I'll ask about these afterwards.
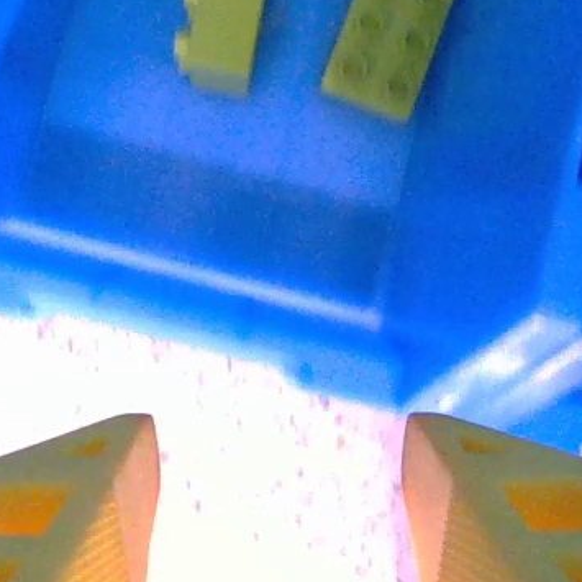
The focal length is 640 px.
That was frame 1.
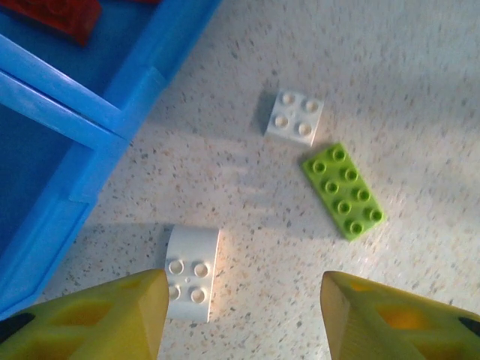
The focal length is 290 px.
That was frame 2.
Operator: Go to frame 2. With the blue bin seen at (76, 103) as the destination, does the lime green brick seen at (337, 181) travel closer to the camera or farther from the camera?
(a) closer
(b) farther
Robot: a
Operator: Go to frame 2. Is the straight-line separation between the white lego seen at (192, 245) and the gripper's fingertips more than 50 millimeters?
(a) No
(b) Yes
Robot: b
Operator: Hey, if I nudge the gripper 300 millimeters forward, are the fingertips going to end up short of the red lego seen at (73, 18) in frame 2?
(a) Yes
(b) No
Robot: b
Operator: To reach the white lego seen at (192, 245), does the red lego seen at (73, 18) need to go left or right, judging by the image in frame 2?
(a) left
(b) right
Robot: b
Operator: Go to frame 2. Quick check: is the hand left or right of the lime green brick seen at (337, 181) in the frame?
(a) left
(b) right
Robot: a
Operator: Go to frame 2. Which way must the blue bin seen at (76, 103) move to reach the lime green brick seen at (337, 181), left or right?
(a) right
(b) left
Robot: a
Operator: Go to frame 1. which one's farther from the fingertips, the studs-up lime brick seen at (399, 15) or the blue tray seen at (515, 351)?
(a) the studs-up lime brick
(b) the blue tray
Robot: a
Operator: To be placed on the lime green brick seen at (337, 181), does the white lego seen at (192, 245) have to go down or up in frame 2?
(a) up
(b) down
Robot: a
